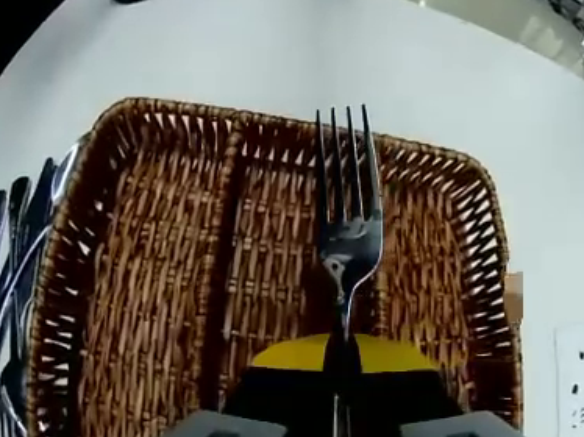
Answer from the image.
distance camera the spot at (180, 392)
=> 6 inches.
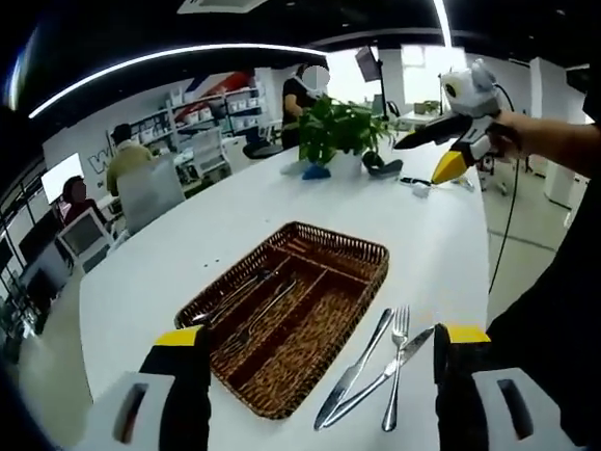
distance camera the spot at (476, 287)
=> 12 inches.
